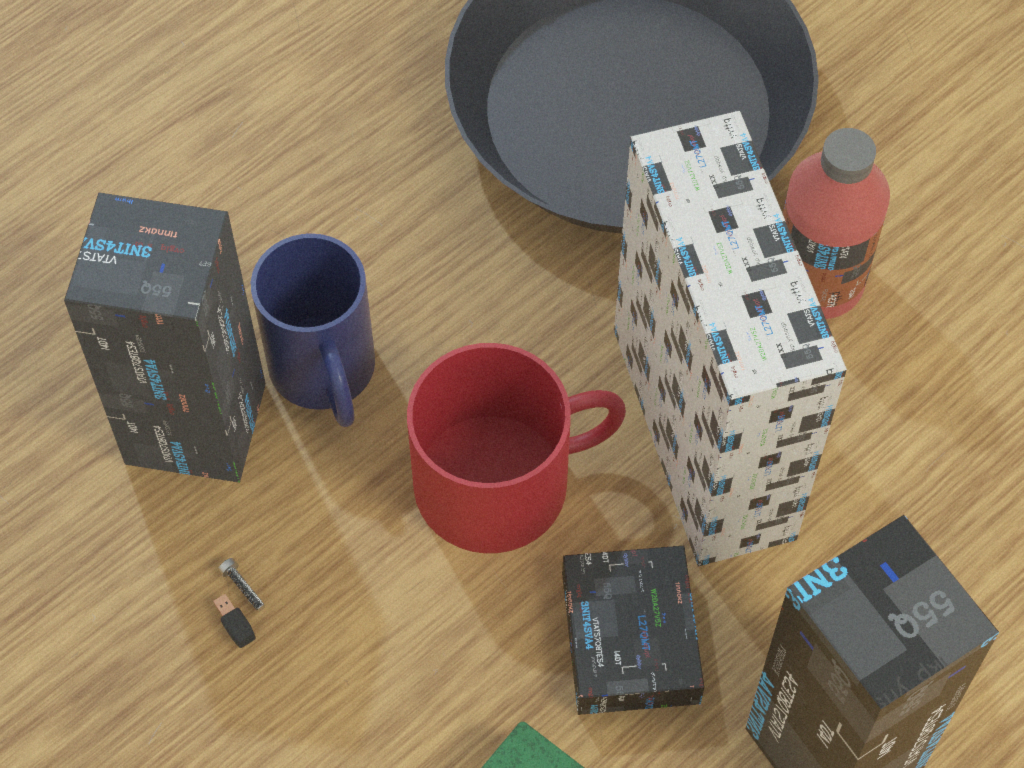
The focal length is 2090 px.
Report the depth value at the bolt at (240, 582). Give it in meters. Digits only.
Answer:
1.21
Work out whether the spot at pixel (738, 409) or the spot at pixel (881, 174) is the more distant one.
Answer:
spot at pixel (881, 174)
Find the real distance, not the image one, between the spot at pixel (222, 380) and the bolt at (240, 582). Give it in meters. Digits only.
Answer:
0.13
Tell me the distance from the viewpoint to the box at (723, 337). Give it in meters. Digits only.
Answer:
1.06
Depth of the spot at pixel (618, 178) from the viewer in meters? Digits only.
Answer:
1.35
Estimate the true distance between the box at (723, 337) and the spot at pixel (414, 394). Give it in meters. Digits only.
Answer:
0.20
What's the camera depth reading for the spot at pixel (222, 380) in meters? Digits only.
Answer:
1.16
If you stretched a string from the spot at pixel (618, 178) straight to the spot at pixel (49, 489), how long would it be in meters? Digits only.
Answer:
0.41
